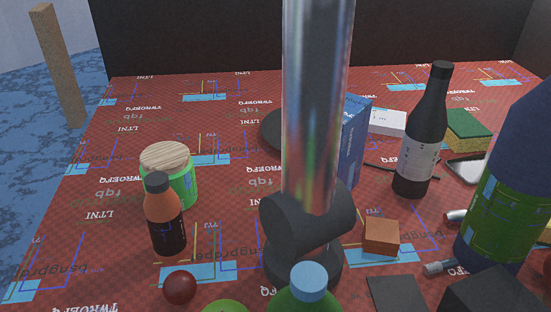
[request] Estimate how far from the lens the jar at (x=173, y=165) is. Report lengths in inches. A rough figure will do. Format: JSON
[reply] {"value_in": 23}
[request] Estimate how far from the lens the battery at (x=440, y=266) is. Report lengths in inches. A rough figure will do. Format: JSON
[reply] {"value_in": 21}
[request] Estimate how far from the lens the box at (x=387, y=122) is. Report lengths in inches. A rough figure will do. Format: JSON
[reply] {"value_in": 33}
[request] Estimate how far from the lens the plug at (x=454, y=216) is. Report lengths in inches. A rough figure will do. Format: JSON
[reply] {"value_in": 24}
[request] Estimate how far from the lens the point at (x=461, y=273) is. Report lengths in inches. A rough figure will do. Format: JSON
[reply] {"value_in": 21}
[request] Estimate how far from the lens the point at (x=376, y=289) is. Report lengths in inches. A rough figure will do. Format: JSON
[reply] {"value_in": 20}
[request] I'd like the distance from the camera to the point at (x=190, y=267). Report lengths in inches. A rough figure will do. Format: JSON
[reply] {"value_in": 21}
